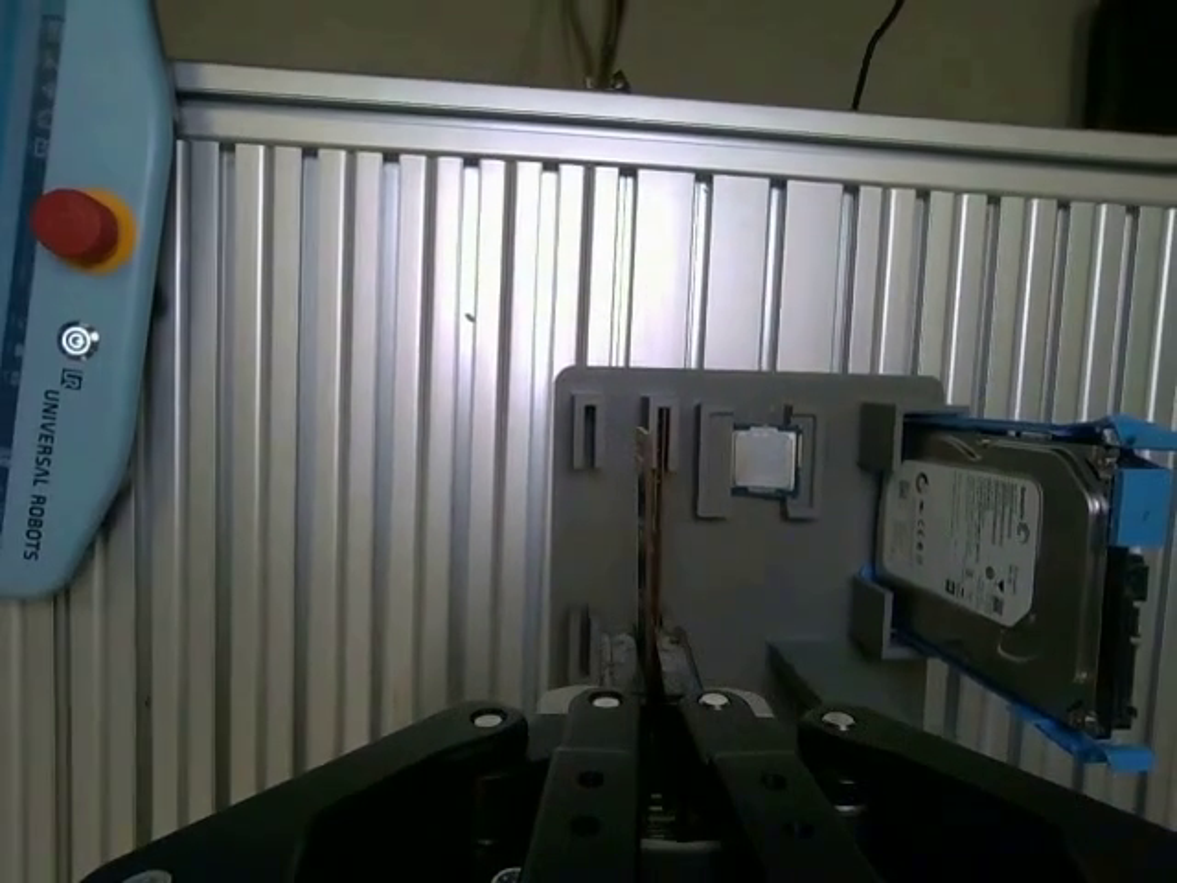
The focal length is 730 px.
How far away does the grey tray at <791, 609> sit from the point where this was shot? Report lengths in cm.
about 38.5cm
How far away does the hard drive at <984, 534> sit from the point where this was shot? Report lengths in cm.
about 29.3cm
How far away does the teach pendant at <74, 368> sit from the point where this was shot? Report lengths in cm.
about 32.6cm
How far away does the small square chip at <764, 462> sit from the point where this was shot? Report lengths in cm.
about 37.0cm
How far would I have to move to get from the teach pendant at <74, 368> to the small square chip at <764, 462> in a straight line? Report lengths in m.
about 0.328m
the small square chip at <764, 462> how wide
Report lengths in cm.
about 3.2cm
